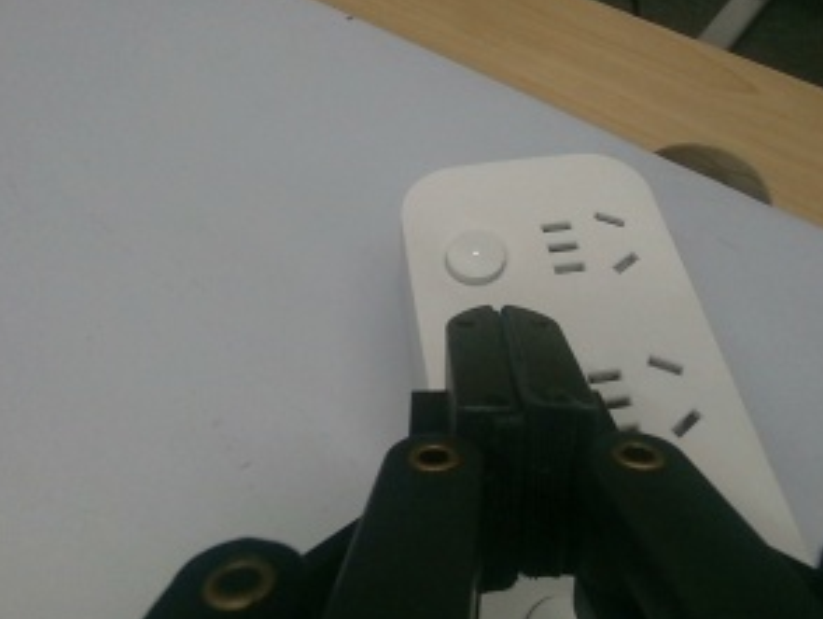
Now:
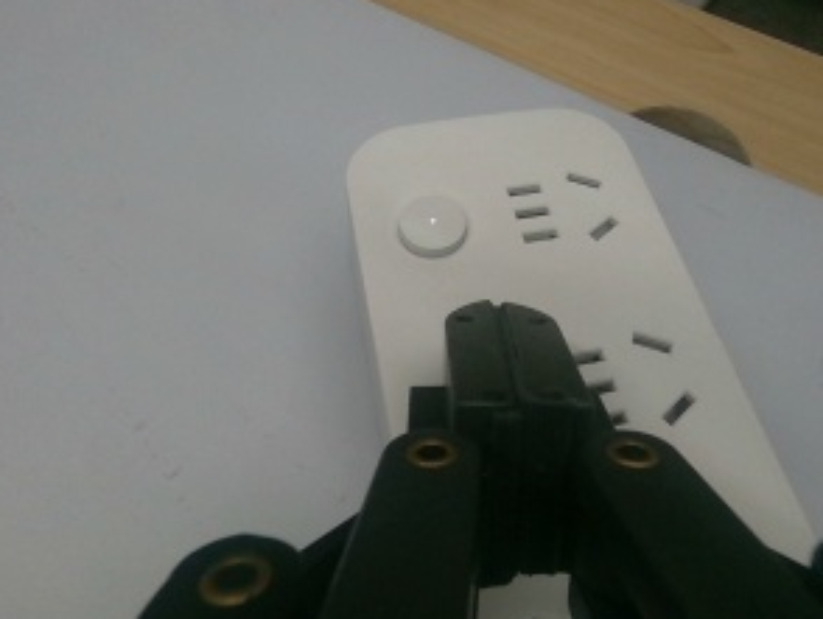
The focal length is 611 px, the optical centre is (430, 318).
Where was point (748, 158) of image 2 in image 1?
[769, 195]
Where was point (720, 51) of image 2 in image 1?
[747, 92]
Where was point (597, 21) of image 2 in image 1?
[630, 63]
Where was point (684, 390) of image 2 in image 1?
[692, 408]
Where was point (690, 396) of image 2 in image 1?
[697, 413]
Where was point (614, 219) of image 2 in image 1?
[636, 255]
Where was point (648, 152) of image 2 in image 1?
[672, 190]
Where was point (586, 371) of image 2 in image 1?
[606, 388]
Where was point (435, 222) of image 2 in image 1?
[477, 254]
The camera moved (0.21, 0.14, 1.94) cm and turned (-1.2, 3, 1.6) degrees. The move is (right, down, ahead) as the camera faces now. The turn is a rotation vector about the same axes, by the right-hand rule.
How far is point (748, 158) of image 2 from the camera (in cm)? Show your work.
In image 1: (769, 195)
Lens distortion: small
Without the rotation = (769, 195) rotated by (1.2, -3, -1.6) degrees = (726, 176)
Parallax in x = 726 − 748 = -22 px
Pixels from centre = 726 − 430 = 296 px
Depth = (focal length × move right − pixels from centre × move ahead) / parallax = (611 × 0.21 − 296 × 1.94) / (-22) = (128.31 − 574.24) / (-22) = -445.93 / (-22) = 20.3 cm
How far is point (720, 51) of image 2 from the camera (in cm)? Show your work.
In image 1: (747, 92)
Lens distortion: small
Without the rotation = (747, 92) rotated by (1.2, -3, -1.6) degrees = (703, 75)
Parallax in y = 75 − 51 = 24 px
Pixels from centre = 75 − 318 = -243 px
Depth = (focal length × move down − pixels from centre × move ahead) / parallax = (611 × 0.14 − (-243) × 1.94) / 24 = (85.54 − (-471.42)) / 24 = 556.96 / 24 = 23.2 cm
